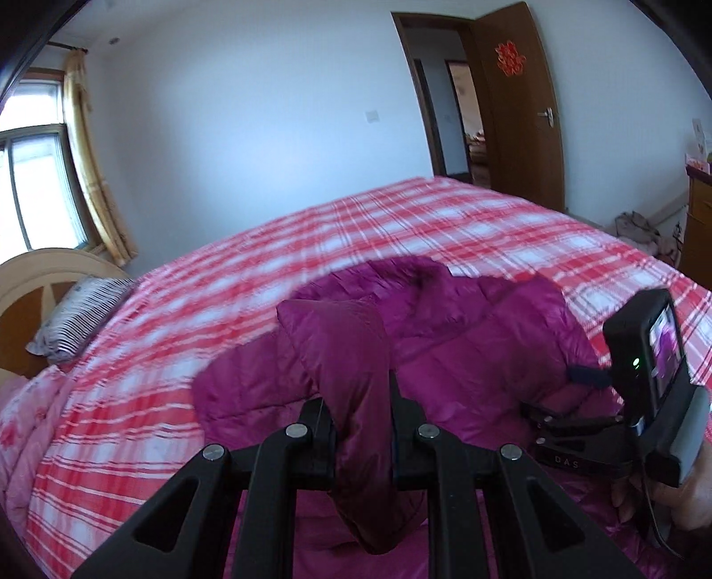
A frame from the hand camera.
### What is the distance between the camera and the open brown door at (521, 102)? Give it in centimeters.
148.9

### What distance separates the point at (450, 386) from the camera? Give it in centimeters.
24.6

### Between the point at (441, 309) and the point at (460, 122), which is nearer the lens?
point at (441, 309)

